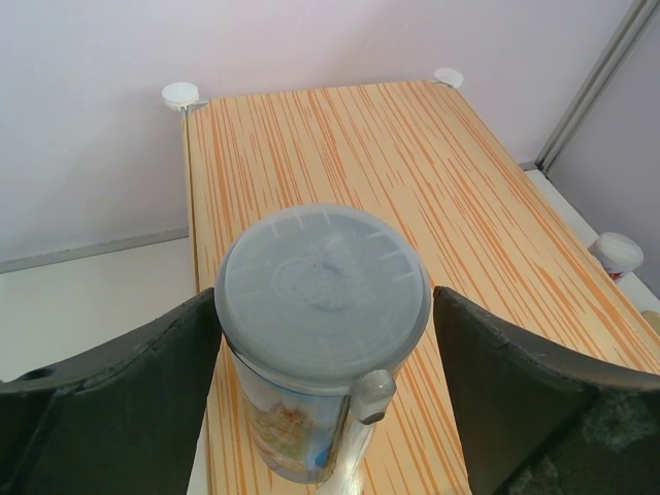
Query: Sharing only one half of the picture, right or left, which half would mostly leave out the white knob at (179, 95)?
[A] left
[B] right
Result: B
Query: If something is placed just left of the grey translucent lid in the picture, is it on the side of the grey translucent lid that faces the white knob?
[A] no
[B] yes
Result: B
Query: If the gripper traveled in a straight line from the camera to each object, which trip would be longer, the grey translucent lid or the white knob?
[A] the white knob
[B] the grey translucent lid
Result: A
